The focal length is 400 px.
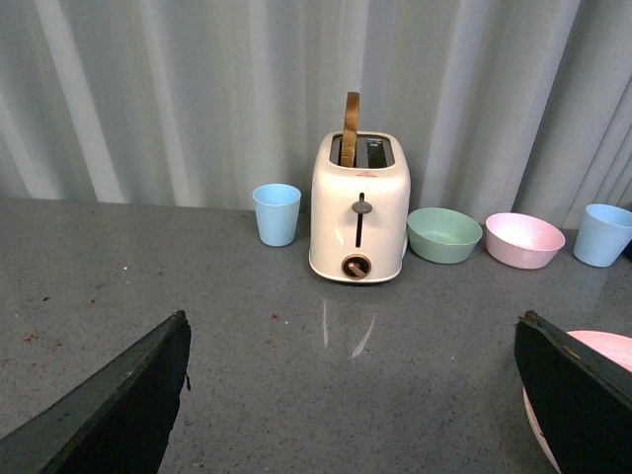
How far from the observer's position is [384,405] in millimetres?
398

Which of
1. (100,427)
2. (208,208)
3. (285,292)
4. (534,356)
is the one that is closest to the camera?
(100,427)

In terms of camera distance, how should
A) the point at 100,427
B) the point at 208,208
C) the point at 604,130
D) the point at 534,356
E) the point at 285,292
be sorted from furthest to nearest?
the point at 208,208
the point at 604,130
the point at 285,292
the point at 534,356
the point at 100,427

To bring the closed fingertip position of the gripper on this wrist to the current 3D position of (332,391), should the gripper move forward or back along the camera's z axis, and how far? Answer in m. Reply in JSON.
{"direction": "forward", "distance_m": 0.310}

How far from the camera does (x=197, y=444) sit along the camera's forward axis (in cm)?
35.8

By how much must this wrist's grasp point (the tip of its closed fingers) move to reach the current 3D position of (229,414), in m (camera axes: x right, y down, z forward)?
(-0.093, 0.147, 0.283)

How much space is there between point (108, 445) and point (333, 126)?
650 mm

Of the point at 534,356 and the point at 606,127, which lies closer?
the point at 534,356

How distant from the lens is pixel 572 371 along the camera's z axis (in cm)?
8.0

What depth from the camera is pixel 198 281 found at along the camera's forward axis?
0.56 metres

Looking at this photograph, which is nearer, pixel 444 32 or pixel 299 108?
pixel 444 32

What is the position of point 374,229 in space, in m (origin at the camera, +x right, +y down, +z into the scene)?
(0.075, -0.017, 0.504)

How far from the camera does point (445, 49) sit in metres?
0.58

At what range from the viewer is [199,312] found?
510mm

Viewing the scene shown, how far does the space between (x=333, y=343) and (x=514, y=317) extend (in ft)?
0.82

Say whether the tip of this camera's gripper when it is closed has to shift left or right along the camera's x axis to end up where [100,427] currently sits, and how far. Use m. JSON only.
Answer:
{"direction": "left", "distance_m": 0.044}

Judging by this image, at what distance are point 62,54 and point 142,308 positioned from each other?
17.05 inches

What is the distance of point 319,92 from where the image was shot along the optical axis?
654 millimetres

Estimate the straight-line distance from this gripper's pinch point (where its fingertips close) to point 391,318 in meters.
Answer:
0.43

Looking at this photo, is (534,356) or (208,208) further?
(208,208)

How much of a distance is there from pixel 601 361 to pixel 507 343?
449mm

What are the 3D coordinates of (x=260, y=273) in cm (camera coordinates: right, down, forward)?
(-8.3, 4.5, 58.8)

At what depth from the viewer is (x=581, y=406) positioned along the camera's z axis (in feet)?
0.26

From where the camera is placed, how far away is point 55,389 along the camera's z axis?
15.96 inches

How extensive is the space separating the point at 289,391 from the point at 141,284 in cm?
28.0

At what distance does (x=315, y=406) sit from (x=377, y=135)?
0.44 m

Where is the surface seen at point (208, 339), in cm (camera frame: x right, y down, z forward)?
(-12.8, 11.5, 47.0)
